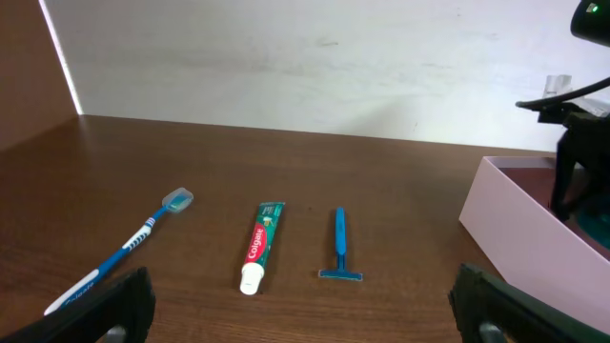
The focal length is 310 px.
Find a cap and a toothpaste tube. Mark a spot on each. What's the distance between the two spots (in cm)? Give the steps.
Cap: pixel (253, 272), depth ≈ 28.6 cm
Toothpaste tube: pixel (270, 209), depth ≈ 38.0 cm
Gap across the image ≈ 4.7 cm
Depth gap = 38.0 - 28.6 = 9.4 cm
Straight-line distance = √(gap across the image² + depth gap²) = √(4.7² + 9.4²) = 10.5 cm
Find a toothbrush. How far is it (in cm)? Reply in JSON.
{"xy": [178, 199], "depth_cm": 39.1}
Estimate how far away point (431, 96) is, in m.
0.570
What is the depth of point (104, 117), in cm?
64.7
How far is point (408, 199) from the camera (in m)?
0.437
